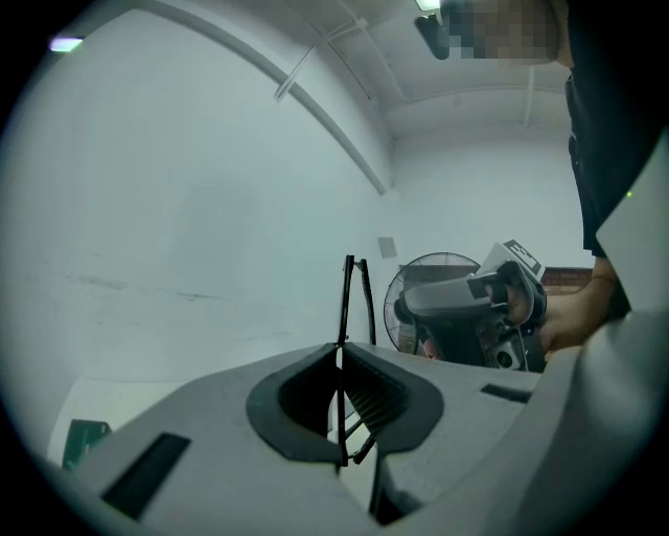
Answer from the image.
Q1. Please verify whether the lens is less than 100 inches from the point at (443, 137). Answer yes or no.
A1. Yes

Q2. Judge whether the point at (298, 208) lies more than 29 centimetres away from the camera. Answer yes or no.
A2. Yes

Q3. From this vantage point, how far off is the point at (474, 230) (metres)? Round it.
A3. 1.16 metres

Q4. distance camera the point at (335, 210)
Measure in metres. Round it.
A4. 0.94 metres

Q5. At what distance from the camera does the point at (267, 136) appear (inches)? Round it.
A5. 22 inches

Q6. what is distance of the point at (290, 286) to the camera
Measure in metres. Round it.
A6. 0.69 metres

